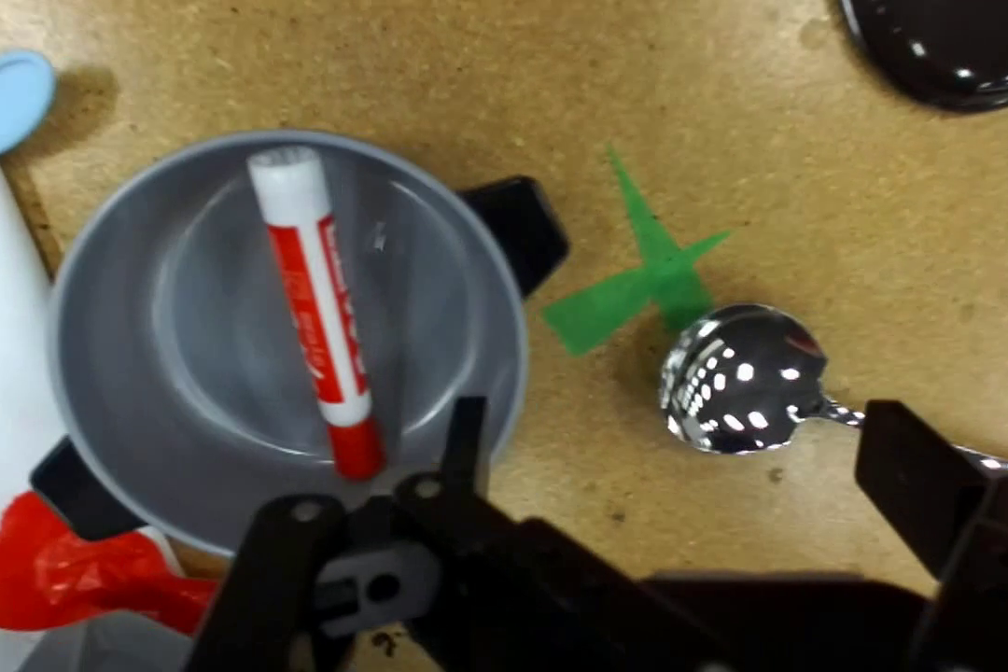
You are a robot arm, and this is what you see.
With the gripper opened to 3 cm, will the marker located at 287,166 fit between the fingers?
yes
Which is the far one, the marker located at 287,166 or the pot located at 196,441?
Farther: the pot
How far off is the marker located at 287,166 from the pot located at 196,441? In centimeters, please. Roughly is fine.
Around 11 cm.
